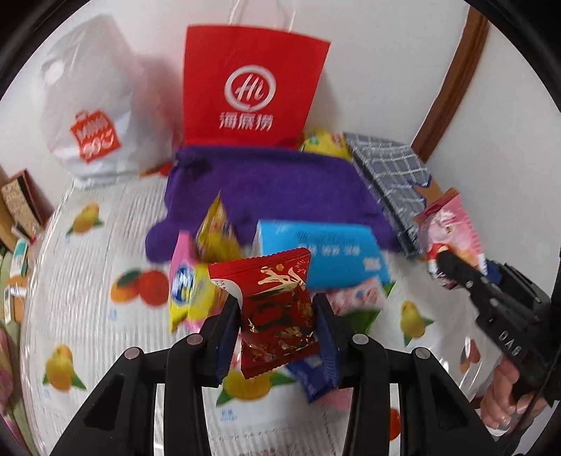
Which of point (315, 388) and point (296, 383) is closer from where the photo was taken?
point (315, 388)

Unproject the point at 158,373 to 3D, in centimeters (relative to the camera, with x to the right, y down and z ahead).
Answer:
(-4.2, 4.6, 5.8)

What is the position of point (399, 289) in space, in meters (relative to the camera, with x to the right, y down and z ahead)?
(0.194, 0.071, 0.296)

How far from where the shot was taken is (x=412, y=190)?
444 mm

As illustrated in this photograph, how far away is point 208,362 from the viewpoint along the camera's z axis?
0.213 ft

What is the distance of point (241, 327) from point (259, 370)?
0.105ft

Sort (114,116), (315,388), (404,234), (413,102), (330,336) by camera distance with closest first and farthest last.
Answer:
(330,336) → (315,388) → (114,116) → (404,234) → (413,102)

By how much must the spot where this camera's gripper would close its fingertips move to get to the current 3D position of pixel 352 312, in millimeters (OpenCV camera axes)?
(76, 34, 70)

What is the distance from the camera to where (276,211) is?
0.334 metres

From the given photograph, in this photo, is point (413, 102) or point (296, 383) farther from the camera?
point (413, 102)

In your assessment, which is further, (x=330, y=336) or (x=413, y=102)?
(x=413, y=102)

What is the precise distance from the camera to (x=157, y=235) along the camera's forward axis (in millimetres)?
239

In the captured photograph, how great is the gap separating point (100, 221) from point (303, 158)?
396mm

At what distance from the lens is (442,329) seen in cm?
25.9

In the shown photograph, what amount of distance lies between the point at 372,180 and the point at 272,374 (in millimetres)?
382

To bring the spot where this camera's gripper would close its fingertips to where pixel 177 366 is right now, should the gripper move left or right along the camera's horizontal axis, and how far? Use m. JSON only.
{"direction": "left", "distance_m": 0.032}

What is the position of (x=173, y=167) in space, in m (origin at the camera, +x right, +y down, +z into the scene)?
(-0.165, -0.122, 0.301)

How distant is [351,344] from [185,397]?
58mm

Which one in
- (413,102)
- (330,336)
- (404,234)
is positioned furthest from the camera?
(413,102)

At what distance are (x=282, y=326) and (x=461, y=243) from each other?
15.3 cm

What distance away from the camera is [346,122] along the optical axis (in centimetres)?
48.9

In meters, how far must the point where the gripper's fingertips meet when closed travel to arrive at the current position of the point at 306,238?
0.119

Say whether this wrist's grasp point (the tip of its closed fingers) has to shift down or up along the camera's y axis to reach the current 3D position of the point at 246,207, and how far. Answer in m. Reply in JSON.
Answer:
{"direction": "up", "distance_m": 0.091}

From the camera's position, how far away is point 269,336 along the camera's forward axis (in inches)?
3.92

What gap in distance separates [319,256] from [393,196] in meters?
0.238

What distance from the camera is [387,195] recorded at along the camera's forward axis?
0.361 m

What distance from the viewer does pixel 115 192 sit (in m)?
0.300
